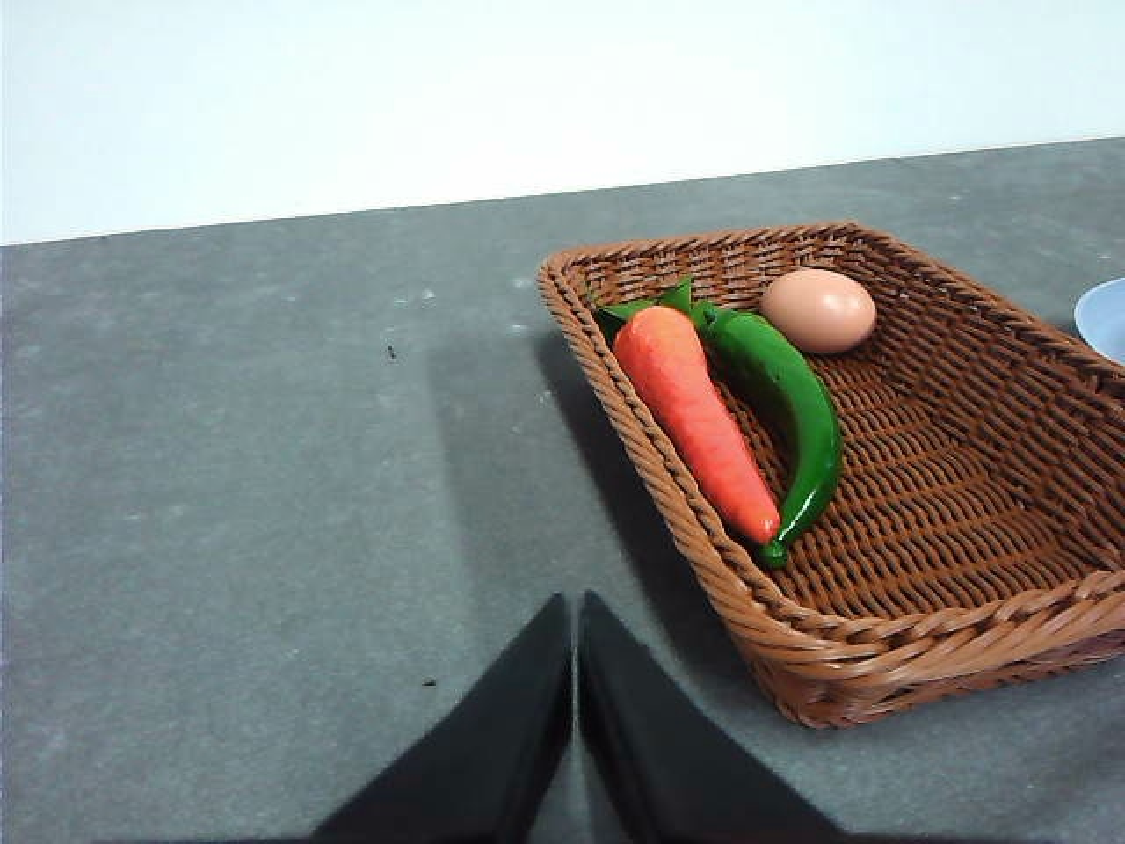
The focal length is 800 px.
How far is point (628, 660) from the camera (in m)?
0.097
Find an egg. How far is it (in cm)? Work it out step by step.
Position in the image: (820, 308)
Opposite edges: (784, 274), (859, 343)
Size in the image = √((859 - 784)² + (343 - 274)²) = 102 px
Actual size ≈ 5.4 cm
Depth = focal length · actual size / size in the image = 800 · 5.4 / 102 = 42.4 cm
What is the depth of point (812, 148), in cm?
79.7
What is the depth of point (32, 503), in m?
0.357
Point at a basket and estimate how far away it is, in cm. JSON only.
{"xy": [914, 633], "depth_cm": 19.4}
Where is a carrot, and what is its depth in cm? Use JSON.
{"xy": [696, 417], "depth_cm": 32.1}
